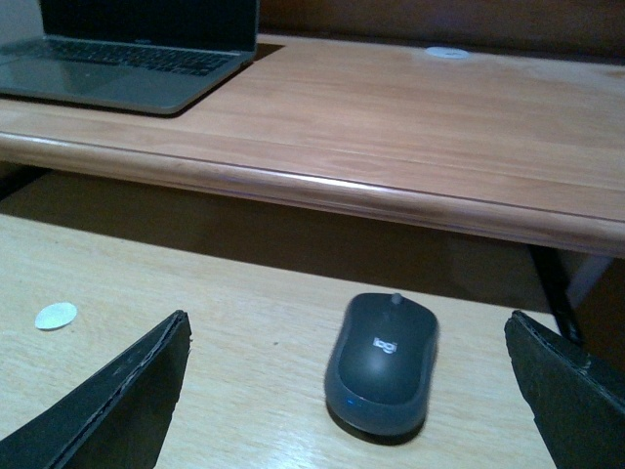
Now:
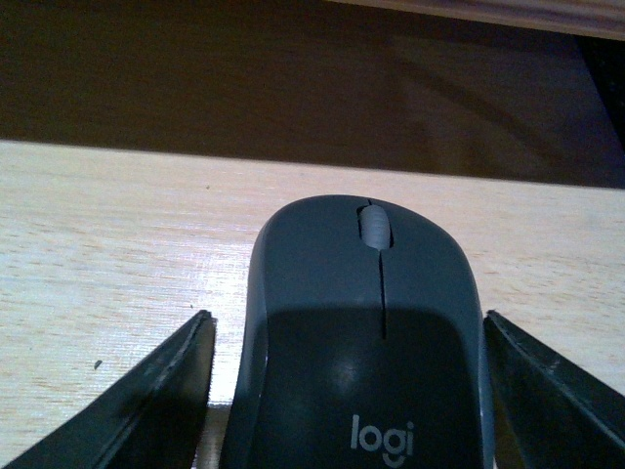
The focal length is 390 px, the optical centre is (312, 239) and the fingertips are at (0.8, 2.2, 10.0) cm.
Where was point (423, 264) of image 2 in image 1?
[412, 310]
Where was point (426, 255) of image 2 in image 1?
[414, 309]
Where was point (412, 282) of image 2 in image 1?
[406, 313]
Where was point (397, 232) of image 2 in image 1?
[401, 302]
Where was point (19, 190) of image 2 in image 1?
[249, 280]
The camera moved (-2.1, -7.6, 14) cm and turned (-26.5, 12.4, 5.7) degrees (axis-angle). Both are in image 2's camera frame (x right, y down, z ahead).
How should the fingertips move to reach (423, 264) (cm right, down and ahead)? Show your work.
In image 1: (412, 310)
Lens distortion: small
Corrected for the turn = (412, 310) rotated by (26.5, -12.4, -5.7) degrees = (323, 120)
Parallax in y = 120 - 264 = -144 px
Pixels from centre = 120 - 239 = -119 px
Depth = (focal length * move down - pixels from centre * move ahead) / parallax = (390 * (-7.6) - (-119) * 14) / (-144) = (-2964 - (-1666)) / (-144) = -1298 / (-144) = 9.0 cm
Right of the camera = (x - centre x) * depth / focal length = (423 - 312) * 9.0 / 390 = 2.6 cm
Down from the camera = (y - centre y) * depth / focal length = (264 - 239) * 9.0 / 390 = 0.6 cm
From the fingertips = (right, down, depth) - fingertips = (2.6, 0.6, 9.0) - (0.8, 2.2, 10.0) = (1.8, -1.6, -1.0) cm
Would the fingertips close on that exact spot? no
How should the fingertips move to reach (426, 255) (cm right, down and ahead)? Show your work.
In image 1: (414, 309)
Lens distortion: small
Corrected for the turn = (414, 309) rotated by (26.5, -12.4, -5.7) degrees = (325, 119)
Parallax in y = 119 - 255 = -136 px
Pixels from centre = 119 - 239 = -120 px
Depth = (focal length * move down - pixels from centre * move ahead) / parallax = (390 * (-7.6) - (-120) * 14) / (-136) = (-2964 - (-1680)) / (-136) = -1284 / (-136) = 9.4 cm
Right of the camera = (x - centre x) * depth / focal length = (426 - 312) * 9.4 / 390 = 2.7 cm
Down from the camera = (y - centre y) * depth / focal length = (255 - 239) * 9.4 / 390 = 0.4 cm
From the fingertips = (right, down, depth) - fingertips = (2.7, 0.4, 9.4) - (0.8, 2.2, 10.0) = (1.9, -1.8, -0.6) cm
Would the fingertips close on that exact spot? no
